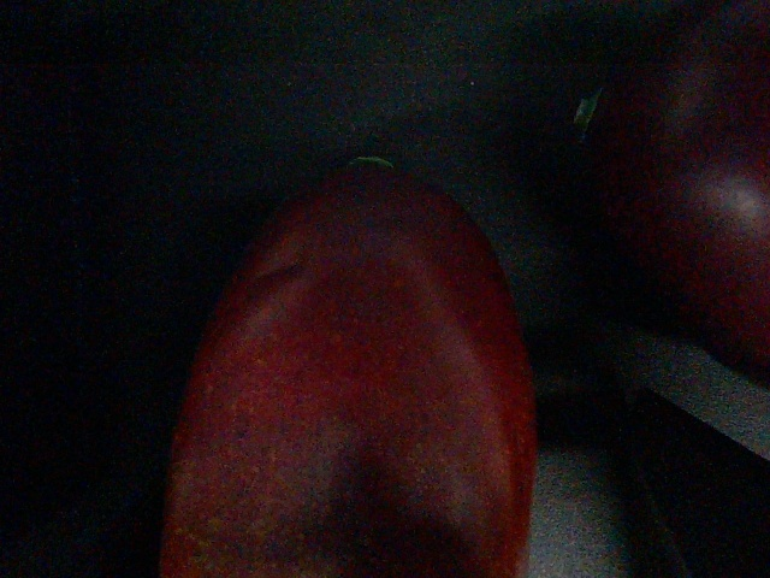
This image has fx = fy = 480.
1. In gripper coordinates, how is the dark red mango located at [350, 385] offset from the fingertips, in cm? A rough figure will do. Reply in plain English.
The fingertips need to go 1 centimeter to the left, 3 centimeters up and 3 centimeters back.
